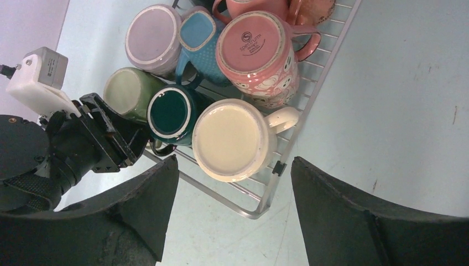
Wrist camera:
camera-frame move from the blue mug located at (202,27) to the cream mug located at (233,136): 0.039 m to the right, 0.135 m down and 0.011 m back
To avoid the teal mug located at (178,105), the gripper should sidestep right.
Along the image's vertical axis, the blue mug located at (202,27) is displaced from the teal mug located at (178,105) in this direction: up.
